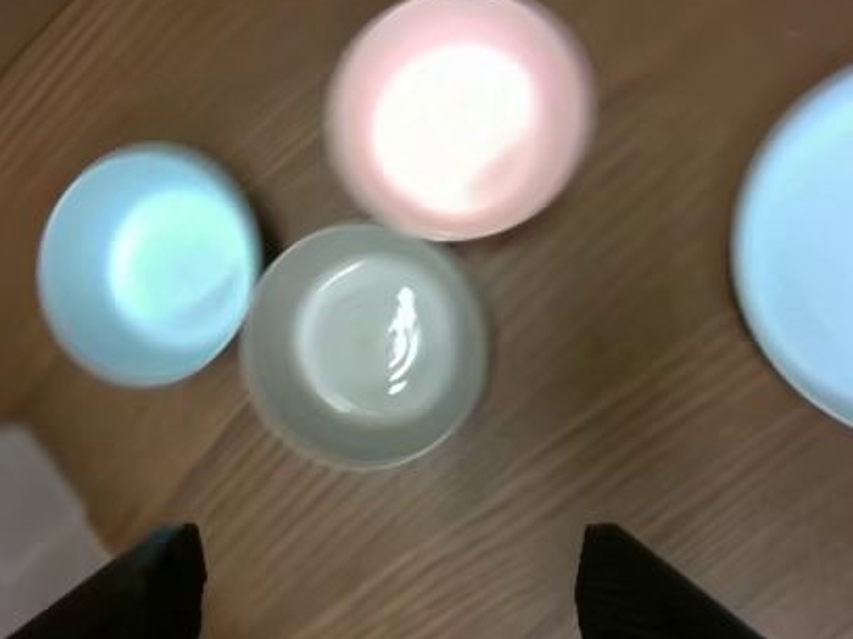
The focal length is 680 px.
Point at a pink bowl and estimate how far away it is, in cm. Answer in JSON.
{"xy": [460, 97], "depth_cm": 36.2}
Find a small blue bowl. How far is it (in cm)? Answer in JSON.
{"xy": [147, 250], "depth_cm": 39.5}
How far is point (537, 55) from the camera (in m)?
0.336
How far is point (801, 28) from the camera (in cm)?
33.9
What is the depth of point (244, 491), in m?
0.392
